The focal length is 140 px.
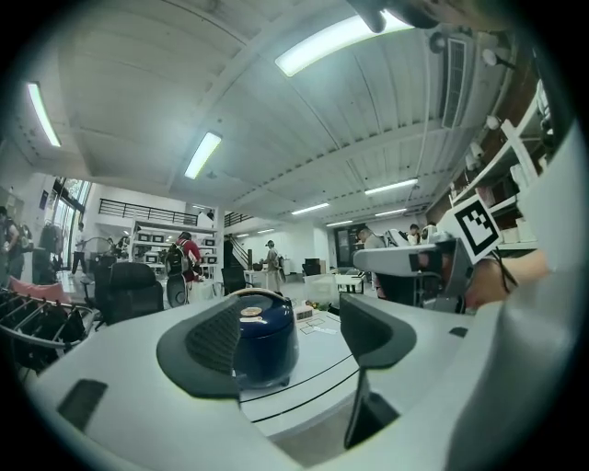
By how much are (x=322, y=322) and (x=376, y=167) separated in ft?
10.39

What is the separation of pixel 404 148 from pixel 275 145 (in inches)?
91.46

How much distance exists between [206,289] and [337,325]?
239.9 cm

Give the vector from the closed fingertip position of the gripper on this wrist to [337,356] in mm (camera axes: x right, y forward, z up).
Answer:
(169, 319, -454)

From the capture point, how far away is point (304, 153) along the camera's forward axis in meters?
2.22

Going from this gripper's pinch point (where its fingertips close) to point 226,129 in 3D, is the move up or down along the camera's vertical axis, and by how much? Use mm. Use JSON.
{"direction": "up", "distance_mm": 1444}

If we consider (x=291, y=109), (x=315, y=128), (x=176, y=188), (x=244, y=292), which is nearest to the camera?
(x=244, y=292)

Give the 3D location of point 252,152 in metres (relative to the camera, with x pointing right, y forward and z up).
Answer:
(-0.679, 2.101, 1.313)

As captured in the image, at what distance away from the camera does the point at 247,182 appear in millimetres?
3058

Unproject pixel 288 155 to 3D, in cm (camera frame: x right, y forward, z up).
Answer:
(-8.1, 225.3, 132.2)

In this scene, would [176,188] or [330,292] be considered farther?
[176,188]

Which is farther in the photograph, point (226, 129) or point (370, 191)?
point (370, 191)

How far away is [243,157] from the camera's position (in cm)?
220.3

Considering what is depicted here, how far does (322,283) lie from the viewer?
5.929 feet

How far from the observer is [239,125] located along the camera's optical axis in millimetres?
1529

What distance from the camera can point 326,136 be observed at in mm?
1846

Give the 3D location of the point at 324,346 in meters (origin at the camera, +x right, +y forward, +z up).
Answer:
(0.138, 0.502, -0.516)

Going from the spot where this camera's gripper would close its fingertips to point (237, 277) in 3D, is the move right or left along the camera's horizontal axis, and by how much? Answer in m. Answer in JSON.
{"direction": "left", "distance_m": 1.171}

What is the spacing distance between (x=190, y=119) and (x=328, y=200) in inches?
156.13

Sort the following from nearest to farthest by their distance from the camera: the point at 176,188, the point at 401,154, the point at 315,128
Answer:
the point at 315,128 < the point at 401,154 < the point at 176,188

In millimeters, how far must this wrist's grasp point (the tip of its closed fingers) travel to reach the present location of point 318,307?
1765

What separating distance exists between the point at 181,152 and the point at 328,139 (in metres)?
2.37

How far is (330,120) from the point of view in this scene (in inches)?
61.25

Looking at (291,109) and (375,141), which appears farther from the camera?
(375,141)

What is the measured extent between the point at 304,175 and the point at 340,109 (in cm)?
137.6

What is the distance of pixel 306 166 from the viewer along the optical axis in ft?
8.27

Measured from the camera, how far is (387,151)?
206.0 cm
